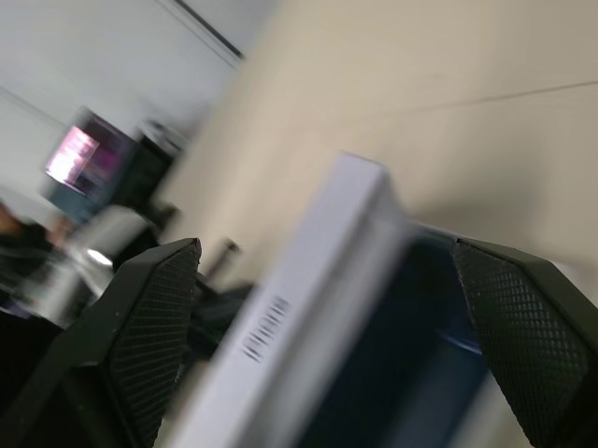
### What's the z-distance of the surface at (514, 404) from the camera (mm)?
Estimated at 73 millimeters.

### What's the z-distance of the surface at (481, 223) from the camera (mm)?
Estimated at 198 millimeters.

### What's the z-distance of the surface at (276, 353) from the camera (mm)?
Estimated at 151 millimeters.

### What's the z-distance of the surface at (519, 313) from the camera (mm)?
Estimated at 71 millimeters.

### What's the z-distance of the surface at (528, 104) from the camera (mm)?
Estimated at 212 millimeters.

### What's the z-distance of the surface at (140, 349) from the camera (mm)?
Estimated at 64 millimeters.

